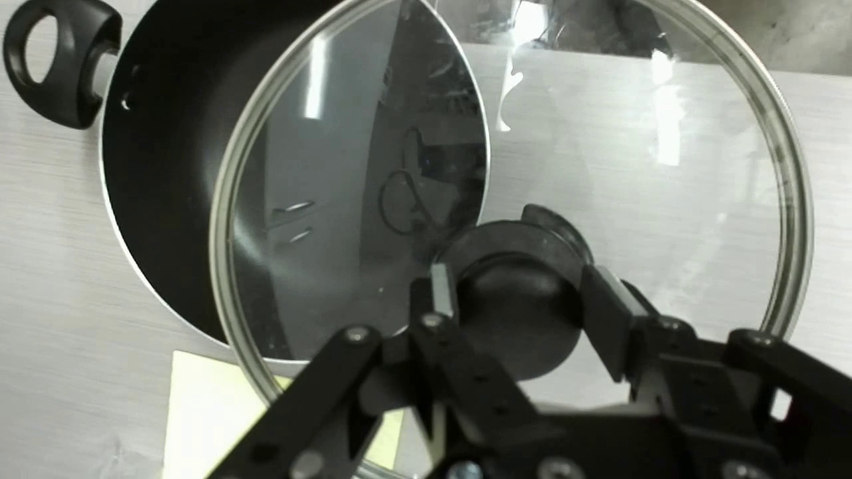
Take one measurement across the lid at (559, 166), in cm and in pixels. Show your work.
Real size ≈ 24.6 cm
Edges: (213, 212), (795, 136)
Size in the image = √((795 - 213)² + (212 - 136)²) = 587 px
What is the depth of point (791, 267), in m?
0.203
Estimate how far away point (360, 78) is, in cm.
22.3
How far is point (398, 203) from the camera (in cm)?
24.4
